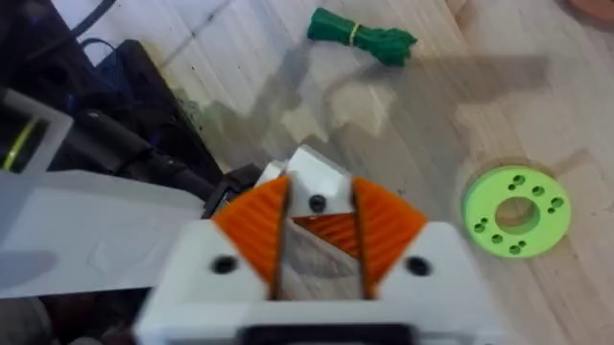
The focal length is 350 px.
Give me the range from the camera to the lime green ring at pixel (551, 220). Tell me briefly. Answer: Estimated at 32.4 centimeters.
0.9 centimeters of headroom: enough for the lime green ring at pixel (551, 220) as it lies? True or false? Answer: false
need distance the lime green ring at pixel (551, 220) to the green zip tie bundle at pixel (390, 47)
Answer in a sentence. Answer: It comes to 21.8 centimeters.
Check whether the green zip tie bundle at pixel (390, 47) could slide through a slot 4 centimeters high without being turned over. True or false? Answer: true
